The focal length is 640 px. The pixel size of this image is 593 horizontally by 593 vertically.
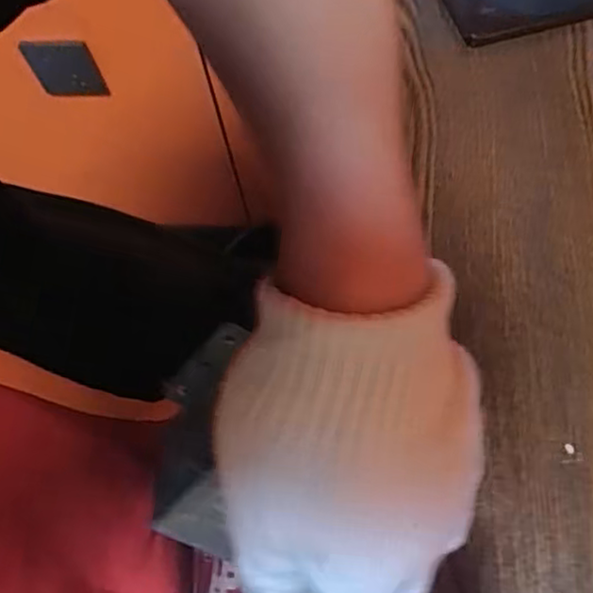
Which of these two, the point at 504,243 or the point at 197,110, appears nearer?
the point at 504,243

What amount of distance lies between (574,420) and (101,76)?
786mm

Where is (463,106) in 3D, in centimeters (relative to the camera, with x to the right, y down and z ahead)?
(12.0, -13.5, 44.5)

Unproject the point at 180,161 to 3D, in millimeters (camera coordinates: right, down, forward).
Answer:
(-182, -219, 1057)

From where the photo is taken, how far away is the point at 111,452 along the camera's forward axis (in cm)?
27.1

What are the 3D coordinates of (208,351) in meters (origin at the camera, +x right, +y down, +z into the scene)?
(-0.037, 0.024, 0.287)

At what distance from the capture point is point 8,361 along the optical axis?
0.221 meters

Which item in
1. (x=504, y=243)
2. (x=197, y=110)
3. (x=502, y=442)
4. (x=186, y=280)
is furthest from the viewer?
(x=197, y=110)

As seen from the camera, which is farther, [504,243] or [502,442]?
[504,243]

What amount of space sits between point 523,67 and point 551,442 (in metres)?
0.271

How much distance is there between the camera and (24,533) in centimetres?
23.6

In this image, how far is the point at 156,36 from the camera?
82.3 cm

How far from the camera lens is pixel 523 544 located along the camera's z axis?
1.050ft

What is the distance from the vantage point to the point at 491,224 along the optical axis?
40.5 centimetres

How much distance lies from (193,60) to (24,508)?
29.15 inches

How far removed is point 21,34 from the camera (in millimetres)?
827

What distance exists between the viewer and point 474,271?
1.296 feet

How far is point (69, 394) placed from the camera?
250mm

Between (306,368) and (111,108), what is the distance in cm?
86.2

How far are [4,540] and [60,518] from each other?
0.084 feet

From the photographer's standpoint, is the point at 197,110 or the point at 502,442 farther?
the point at 197,110

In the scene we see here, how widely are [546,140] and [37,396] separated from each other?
1.149 feet

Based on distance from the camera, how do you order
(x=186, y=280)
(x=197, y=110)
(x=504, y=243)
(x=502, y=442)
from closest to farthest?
(x=502, y=442) → (x=504, y=243) → (x=186, y=280) → (x=197, y=110)
